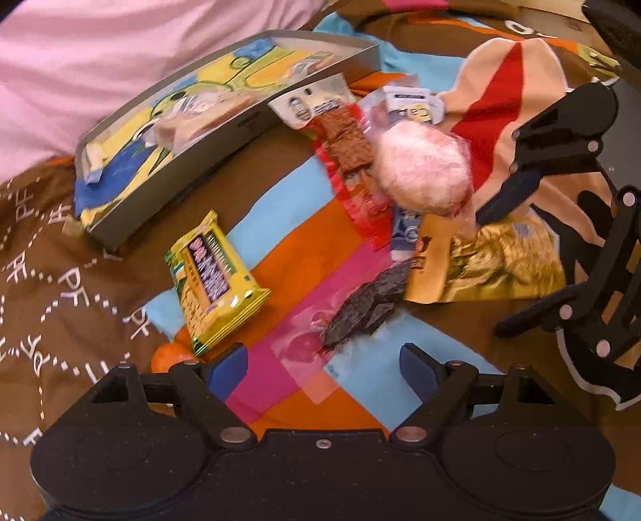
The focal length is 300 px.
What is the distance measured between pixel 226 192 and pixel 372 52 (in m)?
0.214

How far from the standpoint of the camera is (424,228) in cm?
17.6

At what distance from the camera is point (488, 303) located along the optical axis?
0.154 meters

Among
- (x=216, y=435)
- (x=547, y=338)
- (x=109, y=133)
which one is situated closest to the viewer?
(x=216, y=435)

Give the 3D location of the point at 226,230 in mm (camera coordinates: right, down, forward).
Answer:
(-74, -36, 218)

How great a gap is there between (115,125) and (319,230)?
356 millimetres

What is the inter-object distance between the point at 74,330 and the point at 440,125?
345 millimetres

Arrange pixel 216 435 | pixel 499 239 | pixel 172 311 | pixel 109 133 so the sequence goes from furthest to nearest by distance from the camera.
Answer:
1. pixel 109 133
2. pixel 172 311
3. pixel 499 239
4. pixel 216 435

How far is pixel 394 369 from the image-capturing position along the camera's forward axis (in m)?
0.156

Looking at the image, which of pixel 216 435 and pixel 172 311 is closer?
pixel 216 435

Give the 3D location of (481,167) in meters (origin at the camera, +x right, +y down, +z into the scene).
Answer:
(0.132, -0.093, 0.216)

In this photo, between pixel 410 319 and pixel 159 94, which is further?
pixel 159 94

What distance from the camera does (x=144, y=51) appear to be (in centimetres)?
27.5

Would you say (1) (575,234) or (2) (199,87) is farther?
(2) (199,87)

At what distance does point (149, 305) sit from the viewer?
19.4 cm

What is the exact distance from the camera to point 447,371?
4.12 inches

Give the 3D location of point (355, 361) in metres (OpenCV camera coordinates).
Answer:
(0.017, 0.047, 0.165)

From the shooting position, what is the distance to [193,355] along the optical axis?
16.0 cm

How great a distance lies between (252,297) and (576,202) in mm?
242

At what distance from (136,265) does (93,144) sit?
0.244m

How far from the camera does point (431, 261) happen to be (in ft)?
0.532

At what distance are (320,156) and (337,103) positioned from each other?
6.4 centimetres

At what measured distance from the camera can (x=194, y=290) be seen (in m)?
0.178
